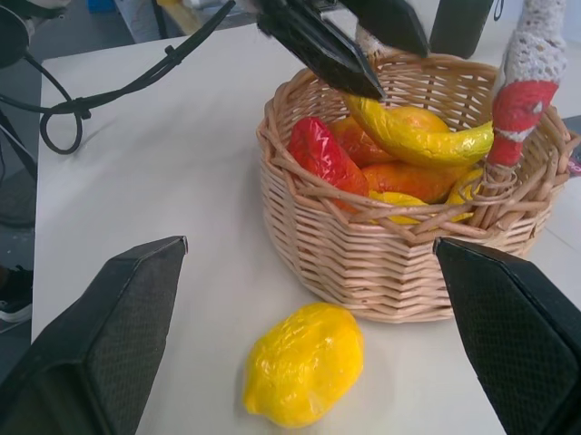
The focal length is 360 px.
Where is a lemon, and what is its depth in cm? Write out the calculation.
Position in the image: (305, 362)
Endpoints: (251, 412), (354, 320)
Apparent size = √((354 - 251)² + (412 - 320)²) = 138 px
Physical size ≈ 7.1 cm
Depth = focal length × physical size / apparent size = 360 × 7.1 / 138 = 18.5 cm
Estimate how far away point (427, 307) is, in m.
0.212
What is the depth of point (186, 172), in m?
0.349
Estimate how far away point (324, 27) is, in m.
0.167
